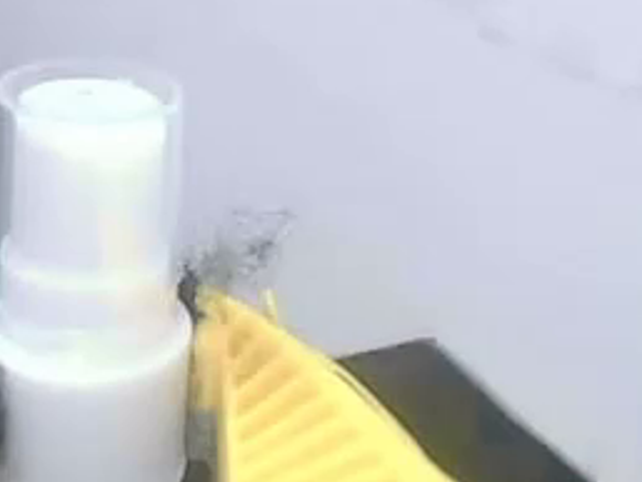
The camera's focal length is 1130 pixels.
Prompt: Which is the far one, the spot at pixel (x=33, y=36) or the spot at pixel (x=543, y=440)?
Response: The spot at pixel (x=33, y=36).

